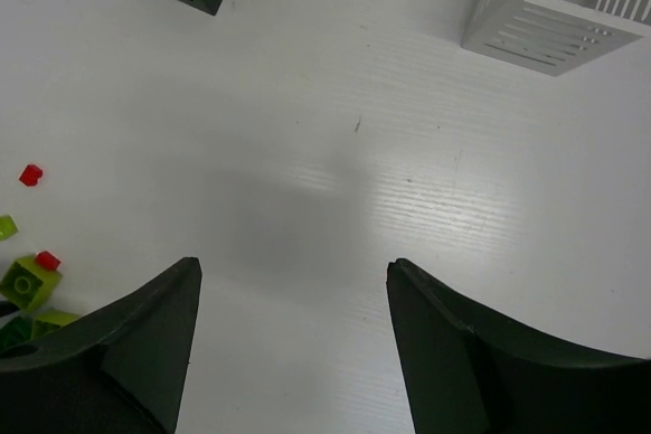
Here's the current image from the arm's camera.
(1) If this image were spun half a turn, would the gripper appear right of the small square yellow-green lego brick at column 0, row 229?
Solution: no
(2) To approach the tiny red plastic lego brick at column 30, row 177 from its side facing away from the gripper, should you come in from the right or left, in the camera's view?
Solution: left
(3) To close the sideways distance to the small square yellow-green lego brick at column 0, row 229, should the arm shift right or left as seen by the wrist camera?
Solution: left
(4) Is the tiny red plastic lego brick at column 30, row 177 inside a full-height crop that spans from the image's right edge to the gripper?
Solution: no
